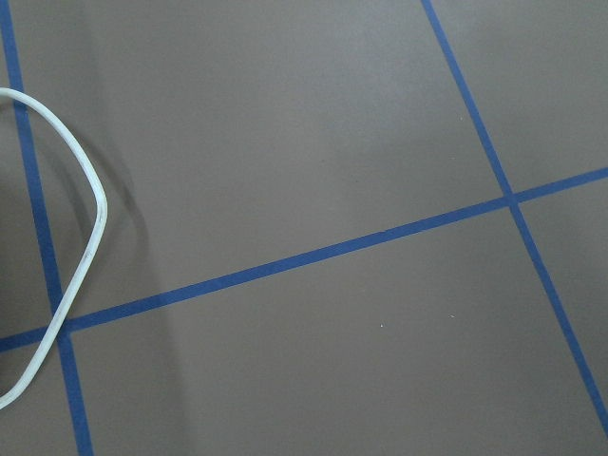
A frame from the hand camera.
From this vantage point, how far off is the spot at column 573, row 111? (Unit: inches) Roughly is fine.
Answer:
18 inches.
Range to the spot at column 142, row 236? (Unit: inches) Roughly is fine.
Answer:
14 inches.
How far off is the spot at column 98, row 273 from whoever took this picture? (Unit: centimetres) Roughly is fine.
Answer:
35 centimetres.
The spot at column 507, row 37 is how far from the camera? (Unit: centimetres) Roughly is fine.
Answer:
47 centimetres.
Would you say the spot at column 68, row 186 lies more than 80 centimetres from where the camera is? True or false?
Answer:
False.
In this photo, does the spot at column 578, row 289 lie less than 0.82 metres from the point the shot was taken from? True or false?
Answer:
True.
